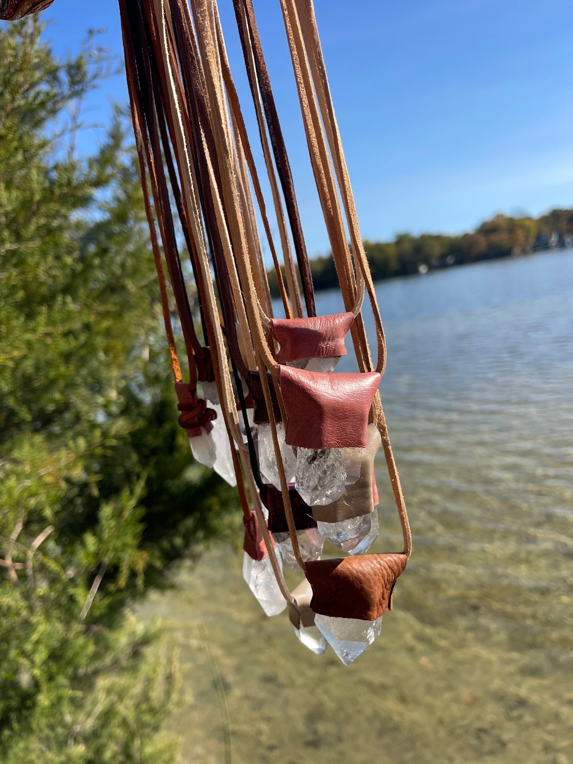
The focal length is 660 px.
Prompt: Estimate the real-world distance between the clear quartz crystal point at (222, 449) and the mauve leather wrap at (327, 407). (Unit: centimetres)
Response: Around 8.4 cm.

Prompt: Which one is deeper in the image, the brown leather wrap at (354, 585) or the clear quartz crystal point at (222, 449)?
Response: The clear quartz crystal point.

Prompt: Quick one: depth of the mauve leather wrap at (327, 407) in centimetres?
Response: Around 16.4 cm.

